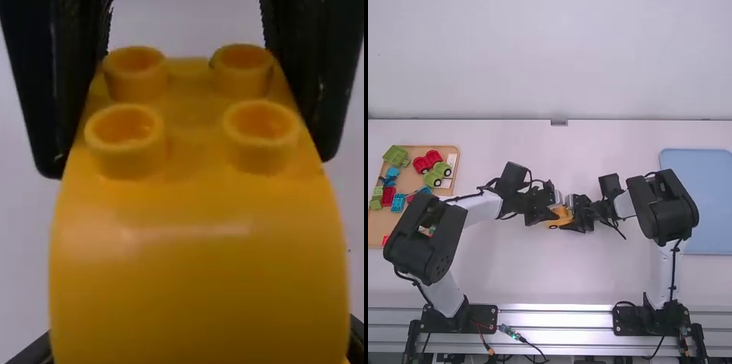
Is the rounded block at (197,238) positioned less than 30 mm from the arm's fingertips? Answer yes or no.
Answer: No
